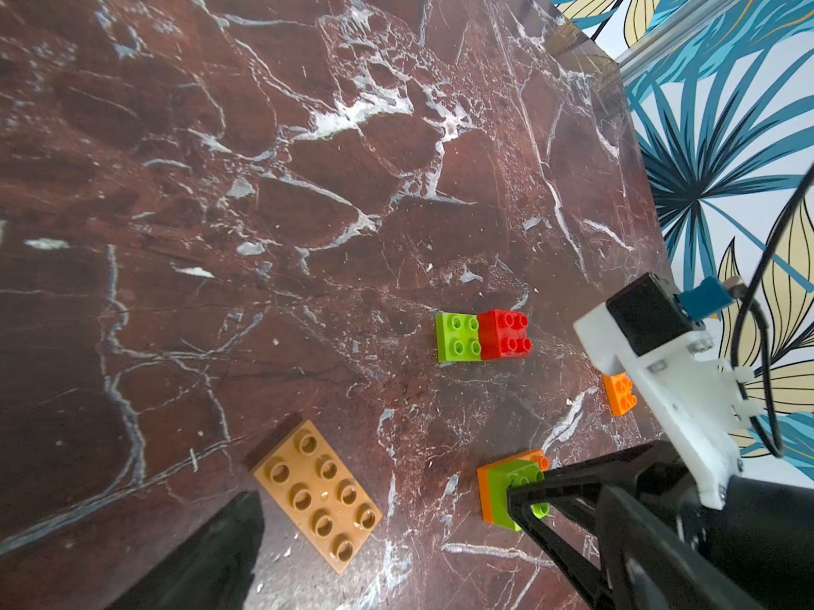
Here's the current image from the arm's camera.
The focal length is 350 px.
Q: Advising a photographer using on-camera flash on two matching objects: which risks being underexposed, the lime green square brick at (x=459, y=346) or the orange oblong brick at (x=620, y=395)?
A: The orange oblong brick.
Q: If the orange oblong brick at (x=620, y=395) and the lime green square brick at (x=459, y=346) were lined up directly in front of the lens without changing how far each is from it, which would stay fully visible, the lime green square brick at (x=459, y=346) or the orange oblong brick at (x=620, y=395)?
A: The lime green square brick.
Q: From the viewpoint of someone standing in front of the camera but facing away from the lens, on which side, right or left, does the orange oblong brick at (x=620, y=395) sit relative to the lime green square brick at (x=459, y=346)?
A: Right.
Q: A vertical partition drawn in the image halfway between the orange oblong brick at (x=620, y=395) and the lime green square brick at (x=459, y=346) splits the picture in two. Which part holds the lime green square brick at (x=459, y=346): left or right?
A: Left.
